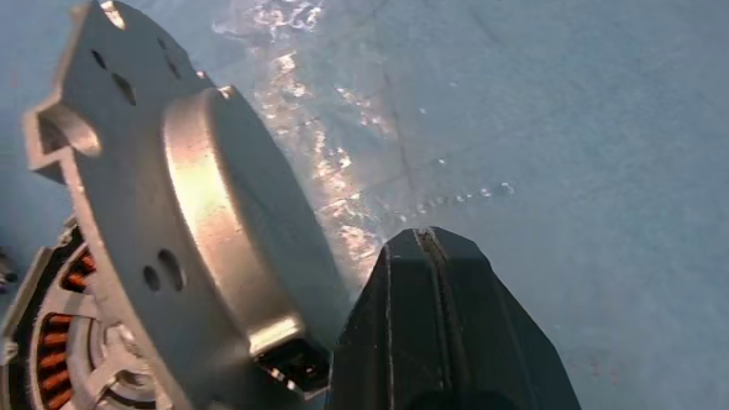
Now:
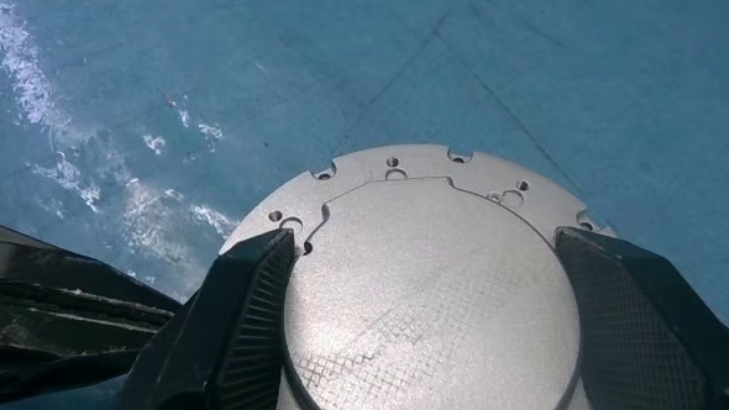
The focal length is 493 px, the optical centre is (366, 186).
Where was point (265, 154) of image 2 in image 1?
hidden
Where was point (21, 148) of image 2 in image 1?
[24, 97]
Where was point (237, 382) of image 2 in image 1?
on the gripper
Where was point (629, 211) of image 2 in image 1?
hidden
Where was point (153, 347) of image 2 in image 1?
on the gripper
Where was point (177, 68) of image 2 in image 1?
hidden
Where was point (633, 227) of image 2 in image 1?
hidden
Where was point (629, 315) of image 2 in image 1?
on the gripper
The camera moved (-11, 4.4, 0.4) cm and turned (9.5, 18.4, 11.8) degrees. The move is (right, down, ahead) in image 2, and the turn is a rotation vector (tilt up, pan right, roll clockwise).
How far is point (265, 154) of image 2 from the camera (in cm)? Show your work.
Match in image 1: hidden, so can't triangulate
Depth ≈ 16.8 cm
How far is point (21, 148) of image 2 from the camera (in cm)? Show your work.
Match in image 1: (24, 97)
Lens distortion: small
Corrected for the turn = (24, 97) rotated by (-9.5, -18.4, -11.8) degrees = (-295, 280)
Shift in x = -295 - 21 = -316 px
Pixels from centre = -295 - 366 = -661 px
Depth = (focal length × move right - pixels from centre × move ahead) / shift = (493 × (-11) - (-661) × 0.4) / (-316) = (-5423 - (-264.4)) / (-316) = -5158.6 / (-316) = 16.3 cm
